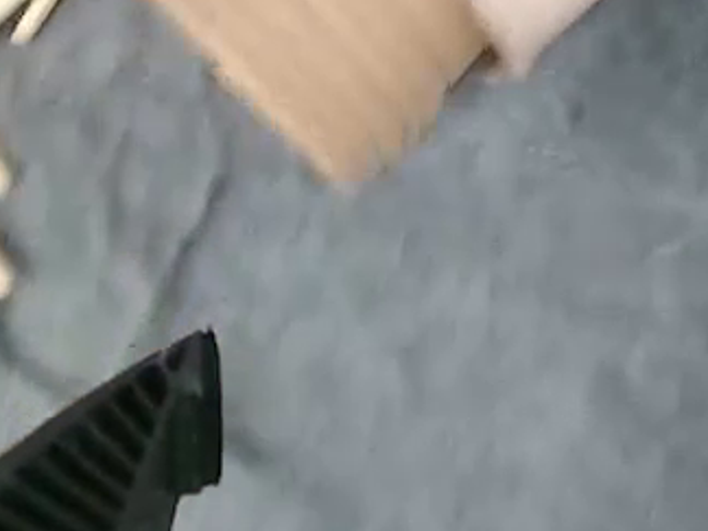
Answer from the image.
How far off is the spot at column 674, row 304 from whoever took this picture, in centimeters? Roughly is fine. 26 centimetres
Estimate depth: the spot at column 667, row 62. In centimeters, please. Roughly is fine. 25 centimetres
What distance is the spot at column 497, row 154 from the camera at, in centimeters? Roughly is fine. 25 centimetres
Roughly how far is the spot at column 674, row 304 from the spot at column 577, row 105 in the actual scene, in centimeters? Roughly is fine. 6 centimetres
How far is the spot at column 497, row 154 from the spot at column 667, row 62, in centimeters? Roughly is fine. 5 centimetres
